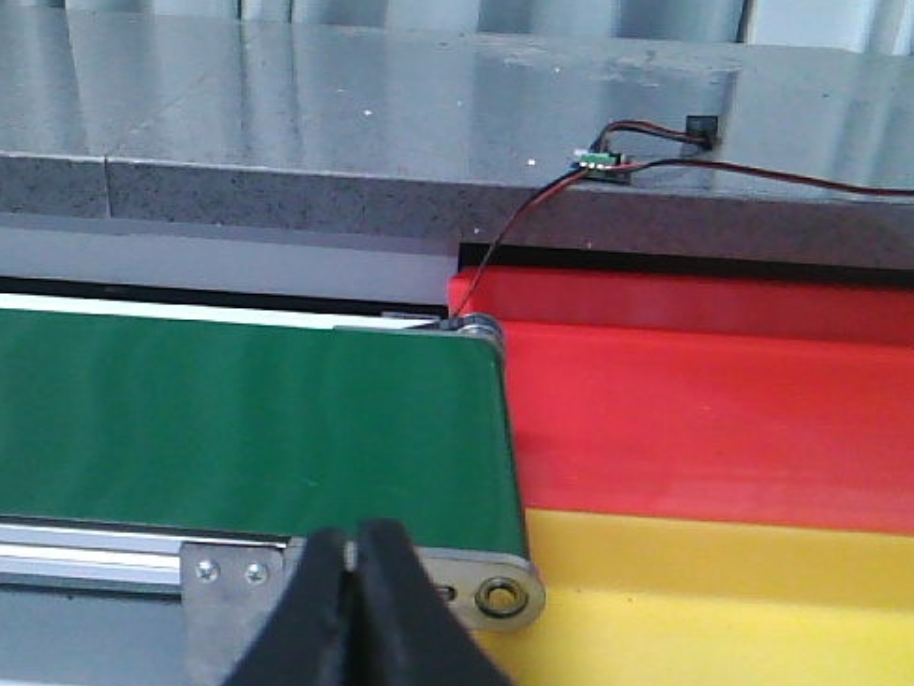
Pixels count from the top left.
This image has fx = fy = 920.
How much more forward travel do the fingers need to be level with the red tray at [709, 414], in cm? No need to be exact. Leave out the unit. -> 36
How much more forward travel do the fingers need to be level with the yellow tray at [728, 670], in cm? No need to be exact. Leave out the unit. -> 18
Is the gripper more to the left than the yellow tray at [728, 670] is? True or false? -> true
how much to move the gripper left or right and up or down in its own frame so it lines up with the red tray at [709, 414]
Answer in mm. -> 190 to the right, then 138 down
